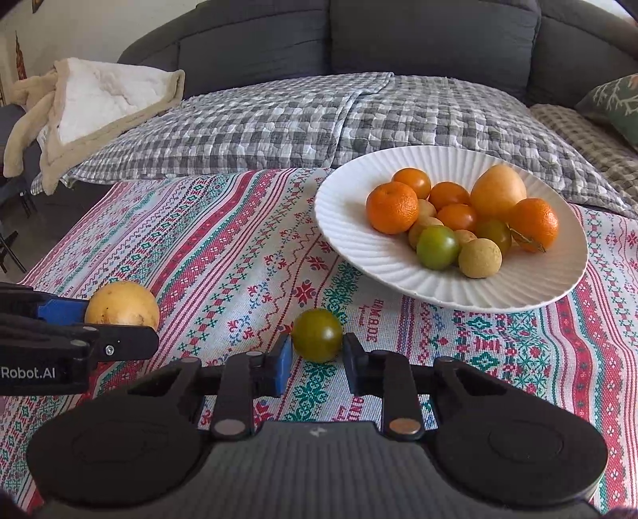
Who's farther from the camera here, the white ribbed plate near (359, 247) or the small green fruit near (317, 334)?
The farther one is the white ribbed plate.
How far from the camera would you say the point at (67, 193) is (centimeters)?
The depth is 53.6 cm.
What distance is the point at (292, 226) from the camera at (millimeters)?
Looks like 243 mm.
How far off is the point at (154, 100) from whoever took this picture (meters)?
It's 0.813 m away.
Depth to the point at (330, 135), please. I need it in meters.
Around 0.318 m.
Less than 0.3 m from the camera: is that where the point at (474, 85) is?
nope
